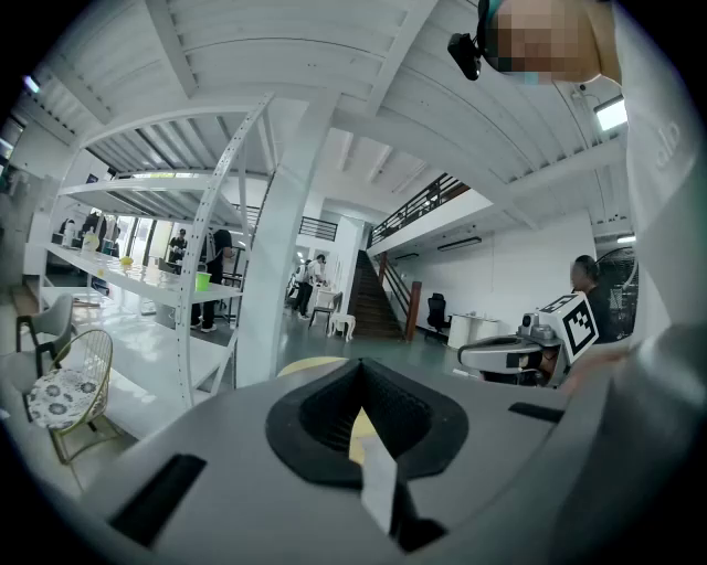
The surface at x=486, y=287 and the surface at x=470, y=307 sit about 0.61 m from each other.
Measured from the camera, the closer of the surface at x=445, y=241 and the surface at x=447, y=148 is the surface at x=447, y=148.
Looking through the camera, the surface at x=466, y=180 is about 1.68 m away.
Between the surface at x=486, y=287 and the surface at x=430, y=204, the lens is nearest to the surface at x=486, y=287.
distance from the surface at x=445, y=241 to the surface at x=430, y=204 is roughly 1.07 m
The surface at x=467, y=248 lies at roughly 3.74 m from the camera.
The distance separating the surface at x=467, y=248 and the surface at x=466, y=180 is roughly 2.57 m.
